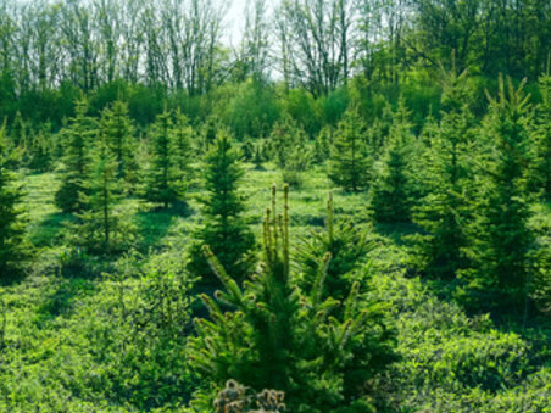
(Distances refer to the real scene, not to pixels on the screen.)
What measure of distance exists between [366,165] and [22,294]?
799cm

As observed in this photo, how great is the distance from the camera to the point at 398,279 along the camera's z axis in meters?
9.11

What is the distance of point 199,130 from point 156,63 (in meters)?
16.4

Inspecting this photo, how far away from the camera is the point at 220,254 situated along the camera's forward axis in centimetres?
853

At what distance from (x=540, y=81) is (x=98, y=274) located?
7.58 meters

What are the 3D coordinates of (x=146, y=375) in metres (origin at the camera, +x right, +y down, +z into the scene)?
(-1.00, 1.32, 6.64)

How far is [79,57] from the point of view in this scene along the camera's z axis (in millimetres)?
40100

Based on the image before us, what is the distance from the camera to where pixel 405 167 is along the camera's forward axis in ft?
40.0

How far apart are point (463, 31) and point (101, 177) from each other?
28.0 m

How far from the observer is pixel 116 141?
53.9 feet

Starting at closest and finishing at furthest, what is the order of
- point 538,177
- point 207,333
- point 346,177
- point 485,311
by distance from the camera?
point 207,333 < point 485,311 < point 538,177 < point 346,177

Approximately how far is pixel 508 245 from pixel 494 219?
264 millimetres

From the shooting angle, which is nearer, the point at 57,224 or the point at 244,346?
the point at 244,346

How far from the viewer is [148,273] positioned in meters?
9.47

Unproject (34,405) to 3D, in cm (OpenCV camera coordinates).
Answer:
(-170, 140, 599)

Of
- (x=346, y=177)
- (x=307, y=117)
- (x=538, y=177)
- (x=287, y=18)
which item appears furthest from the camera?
(x=287, y=18)

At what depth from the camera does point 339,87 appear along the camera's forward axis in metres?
36.9

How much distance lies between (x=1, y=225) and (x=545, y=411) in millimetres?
6143

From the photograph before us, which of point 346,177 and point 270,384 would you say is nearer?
point 270,384

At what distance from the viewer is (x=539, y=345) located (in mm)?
7122

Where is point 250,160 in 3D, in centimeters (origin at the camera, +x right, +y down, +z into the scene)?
(-65, -118, 2192)

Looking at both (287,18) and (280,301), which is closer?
(280,301)

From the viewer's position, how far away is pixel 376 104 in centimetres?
3150
